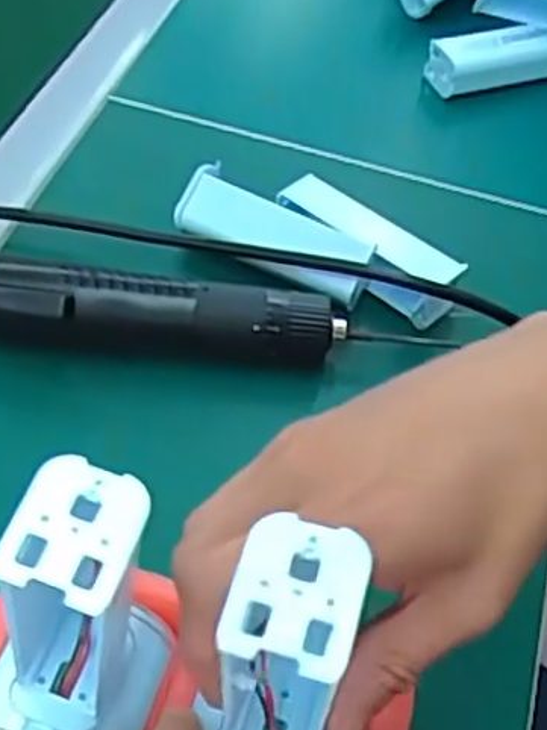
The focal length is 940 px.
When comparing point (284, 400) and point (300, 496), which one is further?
point (284, 400)

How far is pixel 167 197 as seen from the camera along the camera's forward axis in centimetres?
66.8

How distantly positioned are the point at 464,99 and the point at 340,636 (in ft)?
1.64

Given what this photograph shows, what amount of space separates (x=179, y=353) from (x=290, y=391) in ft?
0.18

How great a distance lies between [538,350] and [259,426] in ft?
0.67

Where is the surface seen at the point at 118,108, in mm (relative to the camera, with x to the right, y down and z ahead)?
(-96, -159, 587)

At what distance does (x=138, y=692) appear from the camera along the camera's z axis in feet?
0.91

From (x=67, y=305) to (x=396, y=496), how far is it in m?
0.23

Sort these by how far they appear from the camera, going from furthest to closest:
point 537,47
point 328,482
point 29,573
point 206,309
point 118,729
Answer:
point 537,47
point 206,309
point 118,729
point 328,482
point 29,573

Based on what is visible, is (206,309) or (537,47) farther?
(537,47)

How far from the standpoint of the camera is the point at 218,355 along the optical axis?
0.43 meters

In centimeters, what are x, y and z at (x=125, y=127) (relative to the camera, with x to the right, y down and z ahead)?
(-9.5, -15.1, 60.3)

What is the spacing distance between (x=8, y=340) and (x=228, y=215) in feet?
0.41

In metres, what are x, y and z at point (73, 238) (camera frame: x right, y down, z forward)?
(-0.104, -0.065, 0.484)

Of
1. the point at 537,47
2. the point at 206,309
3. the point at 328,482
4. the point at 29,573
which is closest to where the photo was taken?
the point at 29,573

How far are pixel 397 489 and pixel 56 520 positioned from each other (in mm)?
84

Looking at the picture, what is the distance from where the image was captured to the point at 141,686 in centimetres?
27.8

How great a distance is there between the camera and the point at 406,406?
0.25 metres

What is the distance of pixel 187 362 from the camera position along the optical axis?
439mm

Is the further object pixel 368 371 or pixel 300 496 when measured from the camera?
pixel 368 371

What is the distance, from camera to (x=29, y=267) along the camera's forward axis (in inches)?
16.64

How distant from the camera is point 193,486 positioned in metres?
0.47

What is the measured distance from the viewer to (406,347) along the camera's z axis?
1.469 ft
